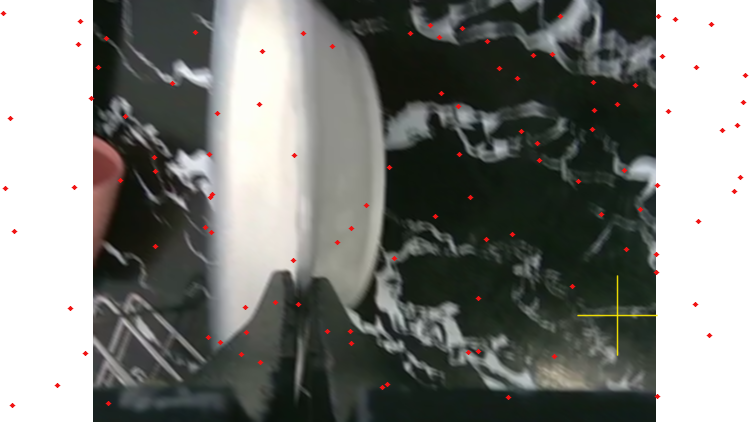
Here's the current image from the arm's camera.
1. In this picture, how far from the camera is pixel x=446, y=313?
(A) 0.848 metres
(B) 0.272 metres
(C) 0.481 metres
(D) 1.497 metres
B
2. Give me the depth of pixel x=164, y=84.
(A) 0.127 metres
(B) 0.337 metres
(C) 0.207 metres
B
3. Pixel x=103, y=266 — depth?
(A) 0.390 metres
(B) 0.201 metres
A
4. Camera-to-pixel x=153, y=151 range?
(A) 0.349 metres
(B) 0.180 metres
A
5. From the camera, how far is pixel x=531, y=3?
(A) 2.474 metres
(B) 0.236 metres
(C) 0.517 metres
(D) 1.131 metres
B
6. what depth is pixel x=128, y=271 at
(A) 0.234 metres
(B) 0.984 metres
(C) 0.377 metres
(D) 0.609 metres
C
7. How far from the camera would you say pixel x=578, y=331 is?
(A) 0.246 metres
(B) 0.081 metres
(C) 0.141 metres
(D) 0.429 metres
A
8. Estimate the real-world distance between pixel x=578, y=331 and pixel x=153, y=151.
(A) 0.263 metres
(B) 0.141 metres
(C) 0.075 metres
A
